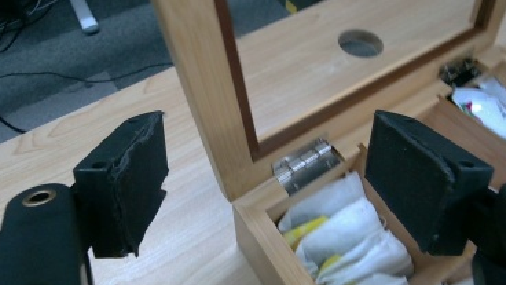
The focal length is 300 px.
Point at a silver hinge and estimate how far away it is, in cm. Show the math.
Pixel: (307, 163)
Edge pixels: (297, 150), (315, 177)
Apparent span = √((315 - 297)² + (177 - 150)²) = 32 px
Actual span ≈ 1.8 cm
Distance from the camera = focal length · actual span / apparent span = 300 · 1.8 / 32 = 16.9 cm
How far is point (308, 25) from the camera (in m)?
0.354
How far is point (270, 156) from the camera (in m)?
0.153
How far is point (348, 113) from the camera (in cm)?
17.0
